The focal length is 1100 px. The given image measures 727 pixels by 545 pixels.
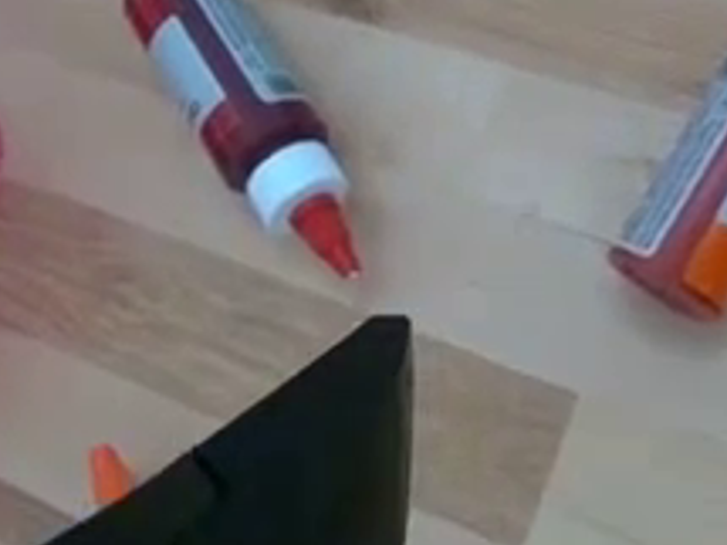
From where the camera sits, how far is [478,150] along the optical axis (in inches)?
13.27

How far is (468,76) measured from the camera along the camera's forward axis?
13.55 inches

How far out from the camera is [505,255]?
32.7 centimetres

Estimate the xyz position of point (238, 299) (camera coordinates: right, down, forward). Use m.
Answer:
(-0.038, 0.008, 0.355)

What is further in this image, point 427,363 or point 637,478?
point 427,363

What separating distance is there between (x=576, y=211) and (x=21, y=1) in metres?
0.23

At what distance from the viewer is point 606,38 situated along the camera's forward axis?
1.084 ft

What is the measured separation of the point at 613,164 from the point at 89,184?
0.586ft

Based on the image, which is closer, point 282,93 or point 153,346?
point 282,93

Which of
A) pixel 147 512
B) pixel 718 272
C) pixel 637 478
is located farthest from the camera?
pixel 637 478

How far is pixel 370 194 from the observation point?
347 mm

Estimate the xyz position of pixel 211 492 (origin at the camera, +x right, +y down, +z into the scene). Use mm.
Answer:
(-9, 14, 73)

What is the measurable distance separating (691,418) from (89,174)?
216 millimetres

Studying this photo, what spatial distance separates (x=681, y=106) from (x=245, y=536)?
277 millimetres

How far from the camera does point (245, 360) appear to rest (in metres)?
0.35

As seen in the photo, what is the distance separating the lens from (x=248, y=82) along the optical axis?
1.093ft

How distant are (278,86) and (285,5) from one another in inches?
2.08

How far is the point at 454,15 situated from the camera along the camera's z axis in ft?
1.15

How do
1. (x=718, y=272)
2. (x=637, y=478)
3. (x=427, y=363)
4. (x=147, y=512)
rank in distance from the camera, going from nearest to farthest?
(x=147, y=512), (x=718, y=272), (x=637, y=478), (x=427, y=363)

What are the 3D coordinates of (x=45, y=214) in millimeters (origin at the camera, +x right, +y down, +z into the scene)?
(-107, -21, 388)

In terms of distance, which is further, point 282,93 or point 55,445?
point 55,445

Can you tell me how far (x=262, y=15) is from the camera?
0.38m
